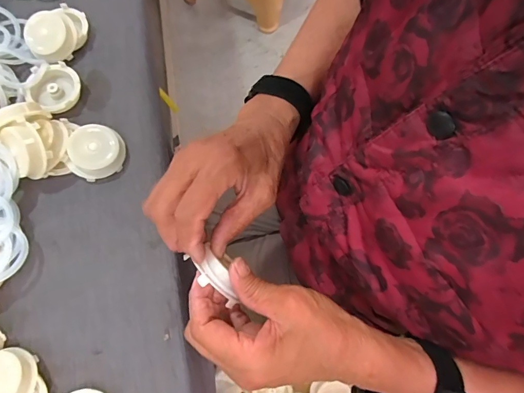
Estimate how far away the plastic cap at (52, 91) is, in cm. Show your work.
Endpoints: (23, 88), (81, 88)
True size ~ 6.4 cm
Apparent size = 81 - 23 = 58 px
Focal length ~ 390 px
Distance = focal length * true size / apparent size = 390 * 6.4 / 58 = 43.0 cm
